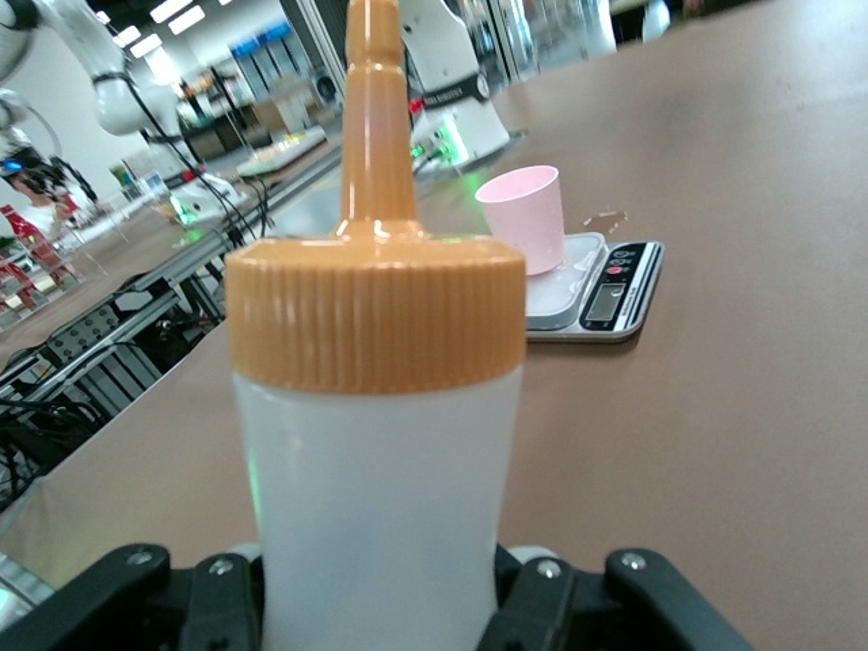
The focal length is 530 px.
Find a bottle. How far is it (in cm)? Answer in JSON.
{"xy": [377, 335], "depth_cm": 7.1}
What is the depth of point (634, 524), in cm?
30.2
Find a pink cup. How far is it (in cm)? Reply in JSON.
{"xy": [522, 209], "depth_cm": 44.9}
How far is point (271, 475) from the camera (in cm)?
8.3
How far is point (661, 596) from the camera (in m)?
0.092
